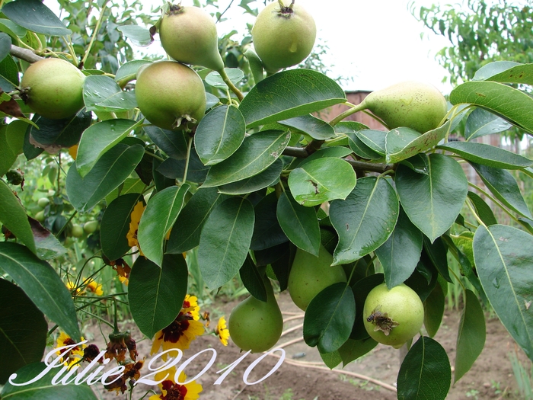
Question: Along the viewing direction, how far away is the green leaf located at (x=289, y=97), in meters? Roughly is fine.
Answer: 0.47 m

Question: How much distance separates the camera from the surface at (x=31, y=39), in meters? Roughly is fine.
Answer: 0.57 m

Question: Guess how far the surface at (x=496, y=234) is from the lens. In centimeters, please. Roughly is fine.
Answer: 47 cm

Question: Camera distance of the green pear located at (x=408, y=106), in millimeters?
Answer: 497 mm

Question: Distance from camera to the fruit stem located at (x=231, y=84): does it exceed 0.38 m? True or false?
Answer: True

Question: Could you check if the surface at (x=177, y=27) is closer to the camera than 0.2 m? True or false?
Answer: False

